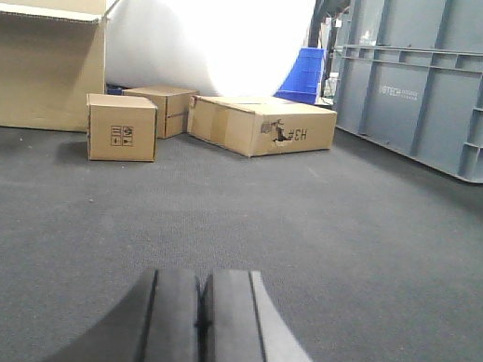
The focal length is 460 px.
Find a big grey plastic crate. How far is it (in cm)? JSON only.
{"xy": [427, 104], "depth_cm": 92.1}
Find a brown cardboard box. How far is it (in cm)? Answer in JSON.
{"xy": [249, 126], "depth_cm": 89.2}
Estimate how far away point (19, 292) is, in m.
0.38
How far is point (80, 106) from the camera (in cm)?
96.0
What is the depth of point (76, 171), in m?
0.71
